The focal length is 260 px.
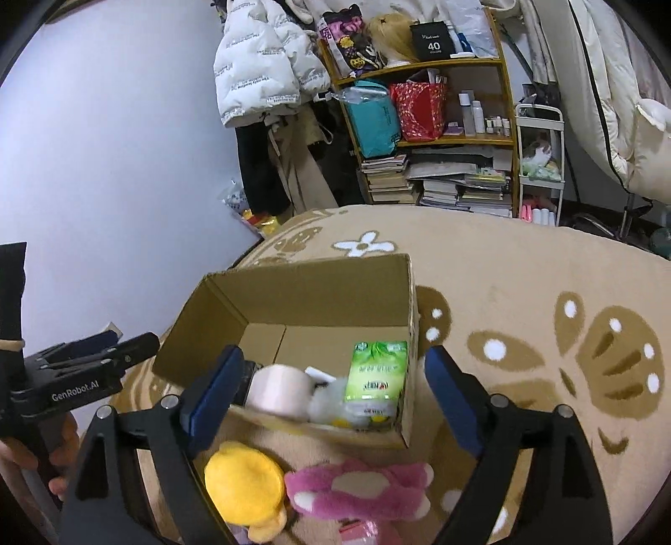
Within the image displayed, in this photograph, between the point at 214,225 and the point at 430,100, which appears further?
the point at 214,225

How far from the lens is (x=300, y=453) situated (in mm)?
216

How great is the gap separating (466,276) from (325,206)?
0.964 meters

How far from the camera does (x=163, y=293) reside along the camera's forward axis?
1.040 metres

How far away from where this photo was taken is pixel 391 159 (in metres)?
0.986

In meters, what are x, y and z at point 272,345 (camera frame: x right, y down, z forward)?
(-0.081, 0.088, 0.325)

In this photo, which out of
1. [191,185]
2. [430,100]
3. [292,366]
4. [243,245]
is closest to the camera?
[292,366]

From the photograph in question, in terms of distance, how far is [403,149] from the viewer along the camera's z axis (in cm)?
97.4

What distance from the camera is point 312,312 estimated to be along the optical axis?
0.986 ft

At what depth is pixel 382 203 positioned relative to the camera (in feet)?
3.791

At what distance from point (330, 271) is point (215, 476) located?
0.743ft

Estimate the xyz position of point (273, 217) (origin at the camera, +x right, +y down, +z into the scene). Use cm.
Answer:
(-29.5, -29.2, 120.4)

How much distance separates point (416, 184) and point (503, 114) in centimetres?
55.0

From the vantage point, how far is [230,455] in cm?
18.7

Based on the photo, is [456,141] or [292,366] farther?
[456,141]

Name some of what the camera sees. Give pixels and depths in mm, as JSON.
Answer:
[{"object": "white trolley", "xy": [541, 168], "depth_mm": 665}, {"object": "yellow plush", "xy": [243, 482], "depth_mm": 163}, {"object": "white roll", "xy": [281, 390], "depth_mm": 204}, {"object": "green tissue pack", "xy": [376, 380], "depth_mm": 204}, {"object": "open cardboard box", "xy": [302, 294], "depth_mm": 280}, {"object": "pink plush", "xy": [361, 489], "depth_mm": 144}]

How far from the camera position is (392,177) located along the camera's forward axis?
1040 mm

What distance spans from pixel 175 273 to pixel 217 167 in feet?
1.857
